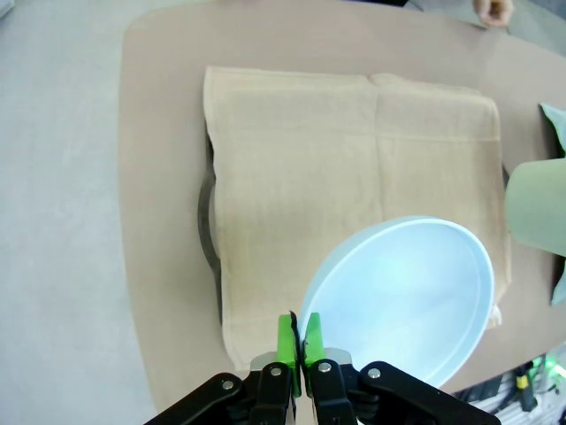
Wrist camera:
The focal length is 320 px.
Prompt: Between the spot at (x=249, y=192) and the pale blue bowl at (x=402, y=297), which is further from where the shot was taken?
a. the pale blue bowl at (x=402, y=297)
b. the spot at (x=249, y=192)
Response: b

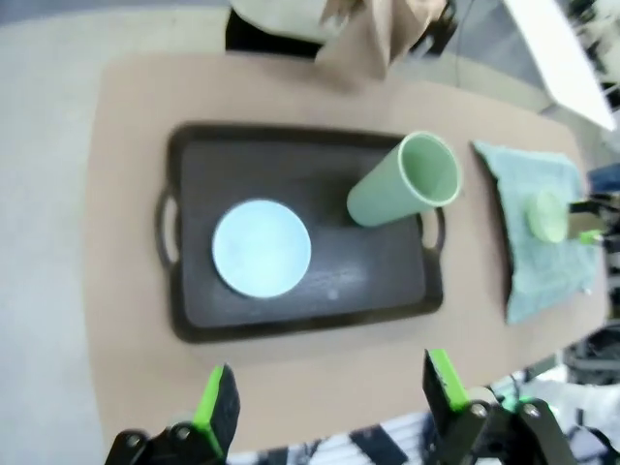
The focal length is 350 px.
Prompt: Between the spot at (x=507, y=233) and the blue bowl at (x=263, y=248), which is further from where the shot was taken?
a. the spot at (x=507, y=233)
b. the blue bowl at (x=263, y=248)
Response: a

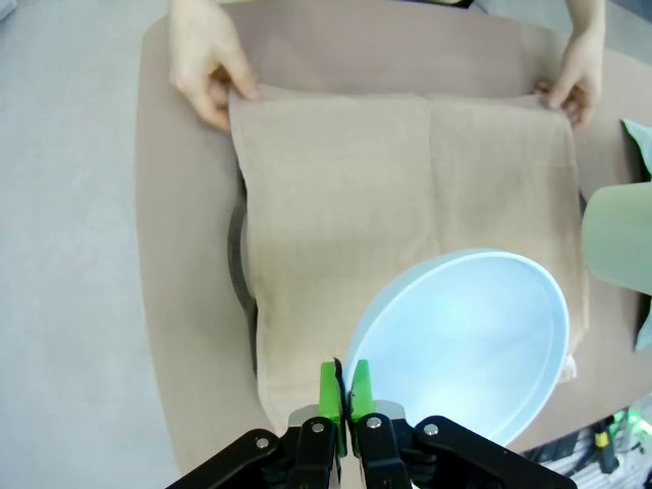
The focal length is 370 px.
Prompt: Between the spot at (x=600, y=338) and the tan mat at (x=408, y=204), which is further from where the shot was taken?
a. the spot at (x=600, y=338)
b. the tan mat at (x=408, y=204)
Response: a

